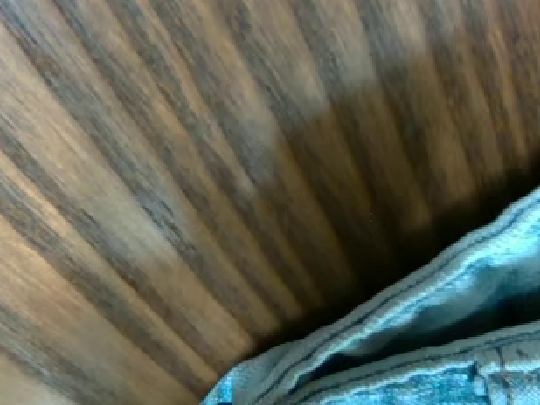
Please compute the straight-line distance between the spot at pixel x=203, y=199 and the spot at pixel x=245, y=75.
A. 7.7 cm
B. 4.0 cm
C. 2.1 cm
C

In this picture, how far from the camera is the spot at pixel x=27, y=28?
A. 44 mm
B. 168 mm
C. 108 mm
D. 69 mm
D

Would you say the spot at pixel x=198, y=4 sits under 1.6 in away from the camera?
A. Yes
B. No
B

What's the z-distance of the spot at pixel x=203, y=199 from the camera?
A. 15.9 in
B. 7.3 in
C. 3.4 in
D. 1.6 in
C

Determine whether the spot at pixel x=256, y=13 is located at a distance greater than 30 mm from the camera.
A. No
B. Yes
B

